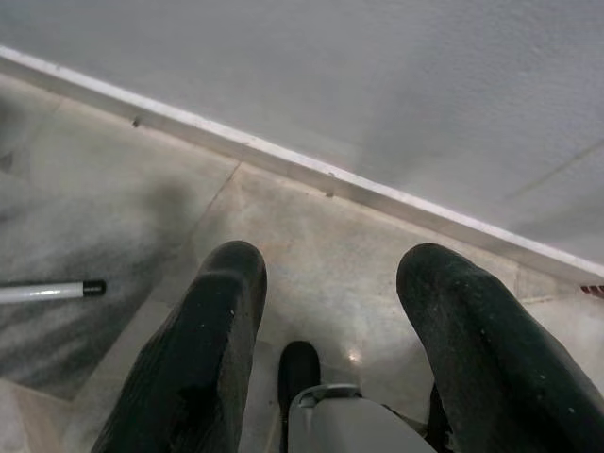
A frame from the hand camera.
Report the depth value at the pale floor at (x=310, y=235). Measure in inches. Approx. 28 inches.
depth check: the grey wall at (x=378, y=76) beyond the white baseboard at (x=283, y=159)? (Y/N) N.
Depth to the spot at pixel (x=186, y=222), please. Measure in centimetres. Approx. 69 centimetres.
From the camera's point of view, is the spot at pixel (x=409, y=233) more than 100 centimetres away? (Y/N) N.
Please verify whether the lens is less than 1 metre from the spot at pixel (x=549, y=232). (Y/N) Y.
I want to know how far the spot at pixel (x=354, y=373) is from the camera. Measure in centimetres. Approx. 68 centimetres.
